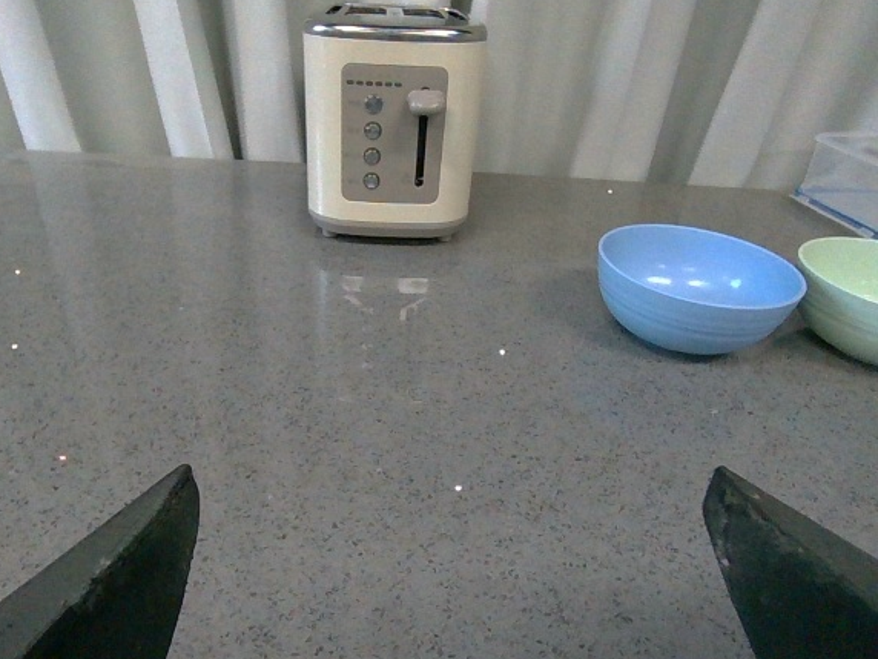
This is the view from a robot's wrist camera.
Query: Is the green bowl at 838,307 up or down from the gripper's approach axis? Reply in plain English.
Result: In the tool frame, the vertical direction toward the green bowl at 838,307 is down.
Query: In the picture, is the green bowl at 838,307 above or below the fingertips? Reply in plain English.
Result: The green bowl at 838,307 appears above the fingertips in the picture.
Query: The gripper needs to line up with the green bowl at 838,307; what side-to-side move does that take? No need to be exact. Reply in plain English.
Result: The left/right displacement of the green bowl at 838,307 relative to the tool tip is 30 cm right.
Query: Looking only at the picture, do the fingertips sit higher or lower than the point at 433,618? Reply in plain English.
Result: The fingertips are higher in the picture.
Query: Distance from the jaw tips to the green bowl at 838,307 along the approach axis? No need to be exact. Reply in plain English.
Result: The green bowl at 838,307 lies ahead of the gripper tips, along the gripper axis, by 29 cm.
